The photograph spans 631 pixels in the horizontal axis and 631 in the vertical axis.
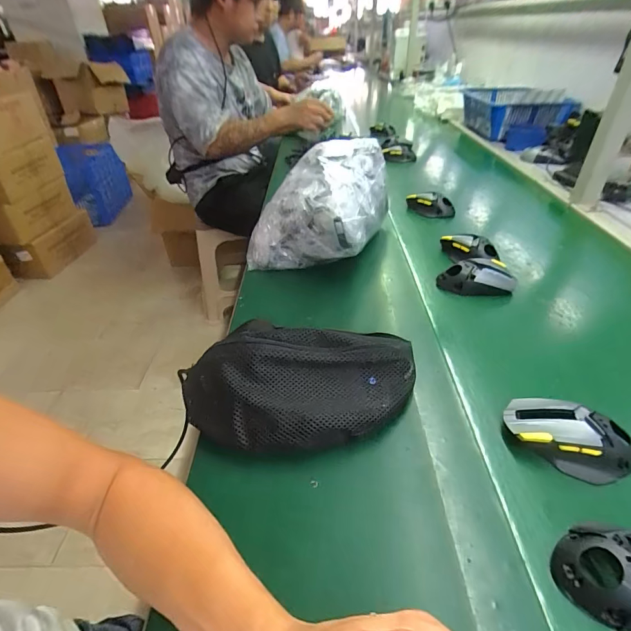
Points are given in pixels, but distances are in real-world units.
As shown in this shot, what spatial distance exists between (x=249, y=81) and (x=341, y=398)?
4.337ft

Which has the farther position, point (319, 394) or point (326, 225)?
point (326, 225)

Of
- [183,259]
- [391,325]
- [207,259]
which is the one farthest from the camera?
[183,259]

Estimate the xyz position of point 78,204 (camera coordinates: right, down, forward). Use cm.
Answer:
(-136.9, -64.3, 215.0)

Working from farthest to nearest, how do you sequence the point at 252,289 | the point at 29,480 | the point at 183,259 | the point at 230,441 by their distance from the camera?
the point at 183,259
the point at 252,289
the point at 230,441
the point at 29,480

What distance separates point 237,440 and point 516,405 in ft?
0.98

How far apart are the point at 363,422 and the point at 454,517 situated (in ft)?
0.38

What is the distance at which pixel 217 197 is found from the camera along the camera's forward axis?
1.24m

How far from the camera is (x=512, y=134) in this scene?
112.0 cm

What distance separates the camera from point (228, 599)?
0.735 ft

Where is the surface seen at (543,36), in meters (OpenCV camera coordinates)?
(0.853, -1.043, 1.389)

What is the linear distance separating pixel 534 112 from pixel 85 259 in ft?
7.21

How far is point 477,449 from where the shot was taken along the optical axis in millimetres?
378

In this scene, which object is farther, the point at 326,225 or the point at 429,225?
the point at 429,225

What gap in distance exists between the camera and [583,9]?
1.25 metres

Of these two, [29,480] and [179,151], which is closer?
[29,480]

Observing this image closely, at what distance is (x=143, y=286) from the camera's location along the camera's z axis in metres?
1.89

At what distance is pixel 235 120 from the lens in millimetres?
1152

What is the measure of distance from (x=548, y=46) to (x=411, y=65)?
1.00 metres

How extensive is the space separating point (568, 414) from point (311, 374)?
0.26 m

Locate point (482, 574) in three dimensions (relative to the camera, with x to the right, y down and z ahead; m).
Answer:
(0.132, 0.205, 0.294)

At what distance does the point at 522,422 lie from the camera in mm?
380

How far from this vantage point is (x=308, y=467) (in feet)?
1.22
